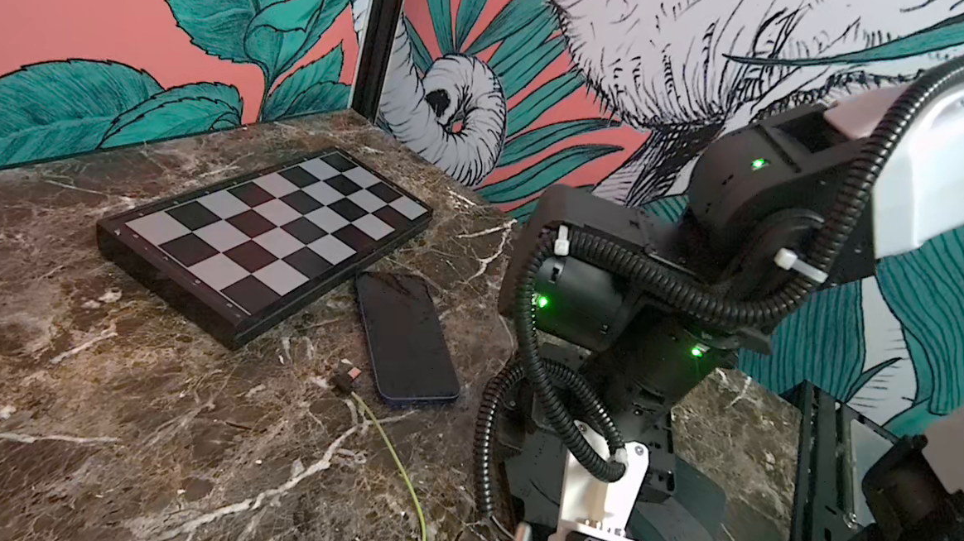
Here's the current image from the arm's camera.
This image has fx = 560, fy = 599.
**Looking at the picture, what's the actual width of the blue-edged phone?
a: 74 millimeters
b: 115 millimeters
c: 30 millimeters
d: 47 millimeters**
a: 74 millimeters

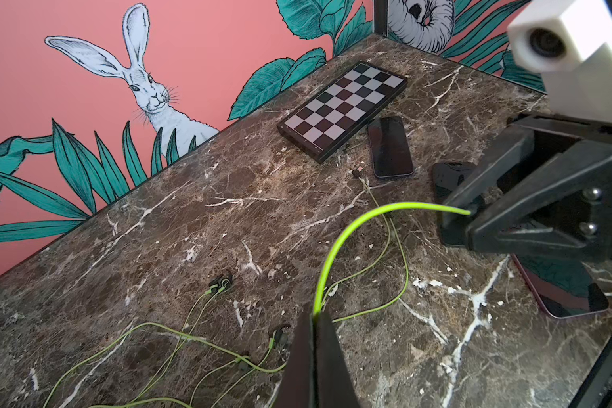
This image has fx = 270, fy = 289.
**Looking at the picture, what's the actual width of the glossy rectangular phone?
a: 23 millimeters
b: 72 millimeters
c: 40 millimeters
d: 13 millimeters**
b: 72 millimeters

